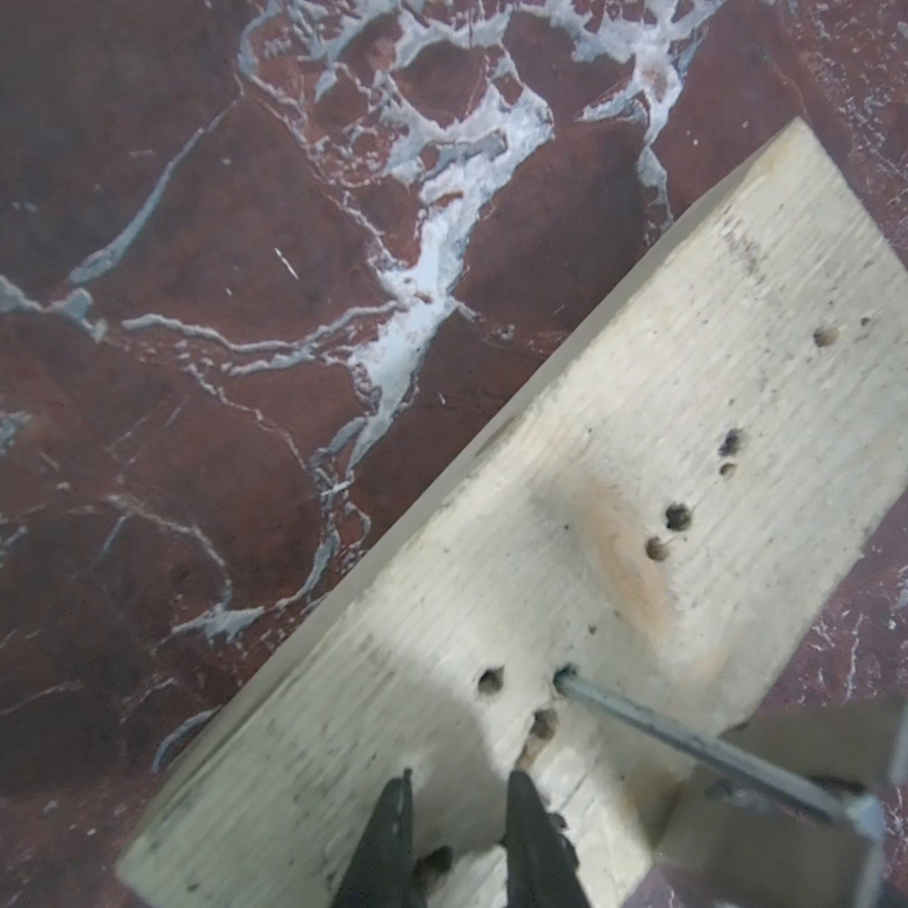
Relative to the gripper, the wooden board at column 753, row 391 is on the right.
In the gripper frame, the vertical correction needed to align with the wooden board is 51 mm up.
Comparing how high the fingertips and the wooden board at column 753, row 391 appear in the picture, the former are lower.
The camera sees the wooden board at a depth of 121 mm.
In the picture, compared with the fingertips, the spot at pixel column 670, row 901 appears lower.
